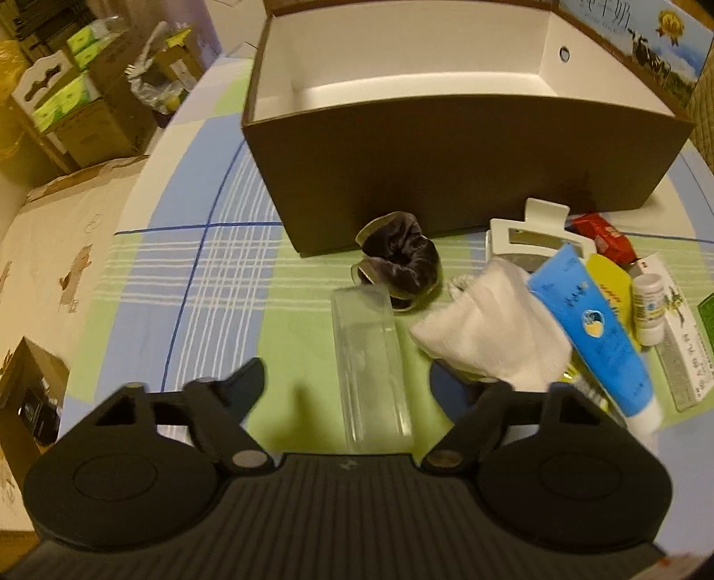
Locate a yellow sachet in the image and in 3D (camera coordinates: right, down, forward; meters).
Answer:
[612, 280], at (0.185, -0.003, 0.182)

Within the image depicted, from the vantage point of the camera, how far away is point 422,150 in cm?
16.9

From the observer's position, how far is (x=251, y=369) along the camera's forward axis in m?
0.125

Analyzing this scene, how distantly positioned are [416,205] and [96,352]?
11.52 inches

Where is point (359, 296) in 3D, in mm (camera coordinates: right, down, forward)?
(6, 7, 189)

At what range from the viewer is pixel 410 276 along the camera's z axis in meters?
0.198

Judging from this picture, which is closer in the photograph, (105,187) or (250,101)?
(250,101)

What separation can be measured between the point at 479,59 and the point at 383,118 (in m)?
0.314

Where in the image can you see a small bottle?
(646, 307)

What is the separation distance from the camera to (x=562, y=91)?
309 mm

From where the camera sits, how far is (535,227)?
21.4 centimetres

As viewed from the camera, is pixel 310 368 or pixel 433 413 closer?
pixel 433 413

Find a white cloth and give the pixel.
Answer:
[491,330]

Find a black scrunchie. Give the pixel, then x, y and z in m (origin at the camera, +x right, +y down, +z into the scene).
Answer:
(401, 263), at (0.034, -0.013, 0.215)

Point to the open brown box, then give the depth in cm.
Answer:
(446, 169), 18.5 cm

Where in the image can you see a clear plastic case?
(370,362)

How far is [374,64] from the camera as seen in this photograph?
33.9 centimetres

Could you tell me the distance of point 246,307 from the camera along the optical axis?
0.777 feet

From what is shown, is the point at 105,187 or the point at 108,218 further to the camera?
the point at 105,187

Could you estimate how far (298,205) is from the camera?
7.89 inches

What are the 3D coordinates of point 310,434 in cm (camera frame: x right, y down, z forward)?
(-2.4, 9.2, 19.0)

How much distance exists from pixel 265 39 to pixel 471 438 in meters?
0.305

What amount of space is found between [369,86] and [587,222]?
28.4 cm
